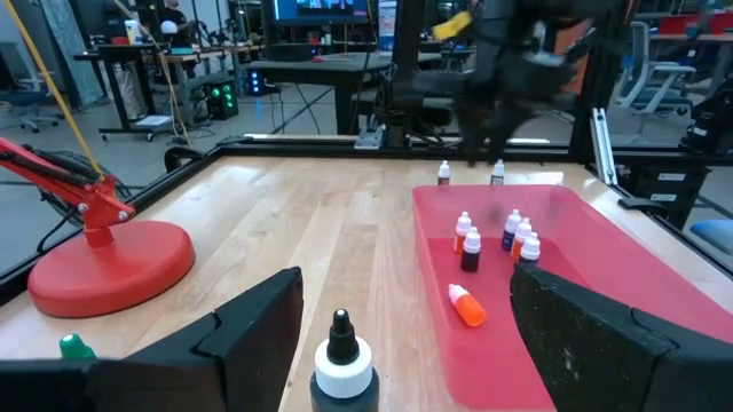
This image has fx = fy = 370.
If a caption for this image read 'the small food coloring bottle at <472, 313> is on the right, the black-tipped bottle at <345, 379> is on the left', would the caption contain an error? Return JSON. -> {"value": "no"}
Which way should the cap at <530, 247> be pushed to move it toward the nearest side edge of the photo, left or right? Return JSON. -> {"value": "right"}
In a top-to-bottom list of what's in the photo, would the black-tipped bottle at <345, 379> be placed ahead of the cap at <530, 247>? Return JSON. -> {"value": "no"}
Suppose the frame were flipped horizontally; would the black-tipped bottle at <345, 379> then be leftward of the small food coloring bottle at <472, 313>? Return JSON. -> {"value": "no"}
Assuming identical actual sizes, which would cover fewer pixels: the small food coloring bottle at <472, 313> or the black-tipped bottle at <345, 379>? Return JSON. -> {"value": "the small food coloring bottle"}
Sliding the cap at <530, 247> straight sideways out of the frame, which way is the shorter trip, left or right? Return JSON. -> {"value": "right"}
